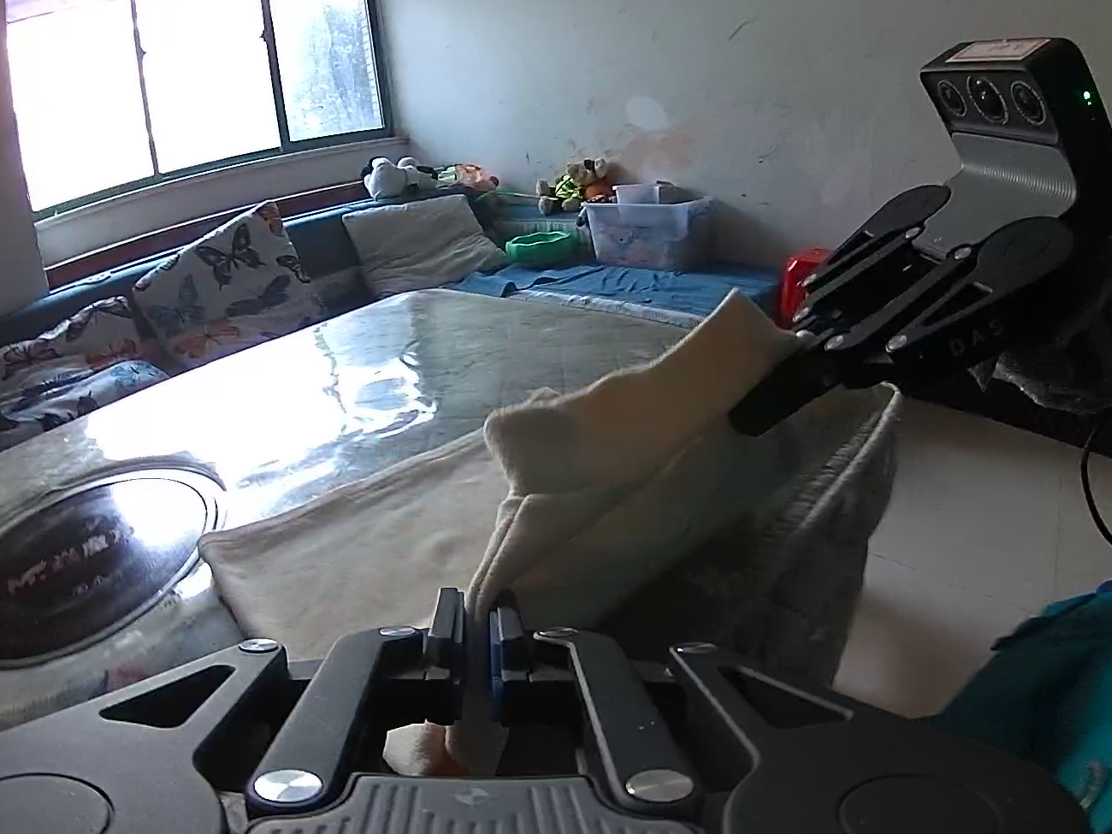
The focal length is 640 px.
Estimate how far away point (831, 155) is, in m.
1.692
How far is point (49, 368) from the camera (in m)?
1.623
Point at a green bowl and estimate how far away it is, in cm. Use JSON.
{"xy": [549, 247], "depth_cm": 231.2}
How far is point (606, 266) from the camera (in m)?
2.220
